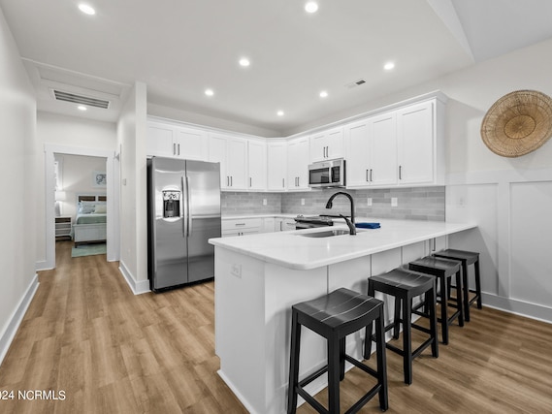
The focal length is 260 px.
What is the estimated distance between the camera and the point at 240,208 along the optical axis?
5223 millimetres

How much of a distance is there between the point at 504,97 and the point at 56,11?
4.15 metres

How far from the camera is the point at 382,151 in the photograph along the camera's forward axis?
11.4ft

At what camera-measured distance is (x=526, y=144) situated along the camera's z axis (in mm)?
2414

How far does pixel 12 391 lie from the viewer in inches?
68.4

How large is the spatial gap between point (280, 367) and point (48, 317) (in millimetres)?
2718

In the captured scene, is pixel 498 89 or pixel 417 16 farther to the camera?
pixel 498 89

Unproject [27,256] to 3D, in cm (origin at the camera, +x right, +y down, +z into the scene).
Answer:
(-294, 59, 329)

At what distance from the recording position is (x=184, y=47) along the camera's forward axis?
2674 mm

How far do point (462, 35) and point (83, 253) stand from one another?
7.50 metres

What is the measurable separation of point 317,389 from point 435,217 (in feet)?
8.44

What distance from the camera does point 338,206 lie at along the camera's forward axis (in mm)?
4539

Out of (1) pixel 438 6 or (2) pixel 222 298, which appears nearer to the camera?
(2) pixel 222 298

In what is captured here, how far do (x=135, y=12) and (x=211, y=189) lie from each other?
2153 mm

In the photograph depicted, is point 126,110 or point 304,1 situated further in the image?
point 126,110

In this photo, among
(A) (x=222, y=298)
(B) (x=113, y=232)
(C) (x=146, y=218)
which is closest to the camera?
(A) (x=222, y=298)

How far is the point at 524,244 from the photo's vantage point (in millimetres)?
2517

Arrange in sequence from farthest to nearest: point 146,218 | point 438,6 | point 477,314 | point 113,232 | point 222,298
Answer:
point 113,232
point 146,218
point 477,314
point 438,6
point 222,298

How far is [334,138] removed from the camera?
163 inches

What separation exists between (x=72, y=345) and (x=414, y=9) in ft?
12.8

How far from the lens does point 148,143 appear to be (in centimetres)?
389

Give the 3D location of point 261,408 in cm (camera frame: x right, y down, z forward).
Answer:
(-7, 107, 141)

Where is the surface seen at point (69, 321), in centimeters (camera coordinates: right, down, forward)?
(-202, 113, 270)
